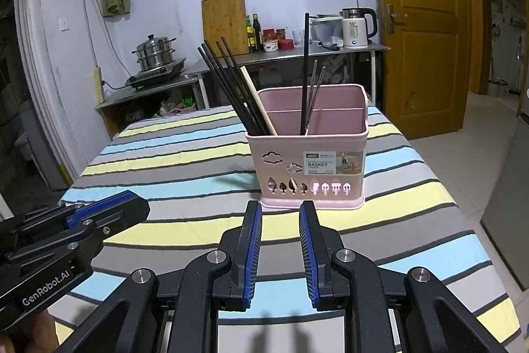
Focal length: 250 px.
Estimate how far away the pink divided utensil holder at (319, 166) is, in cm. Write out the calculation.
Actual span ≈ 13.7 cm
Opposite edges: (250, 146), (365, 146)
Span in pixels = 365 − 250 = 115 px
Depth = focal length × actual span / span in pixels = 250 × 13.7 / 115 = 29.8 cm
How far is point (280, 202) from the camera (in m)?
0.333
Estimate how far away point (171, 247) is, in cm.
28.8
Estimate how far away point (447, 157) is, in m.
1.450
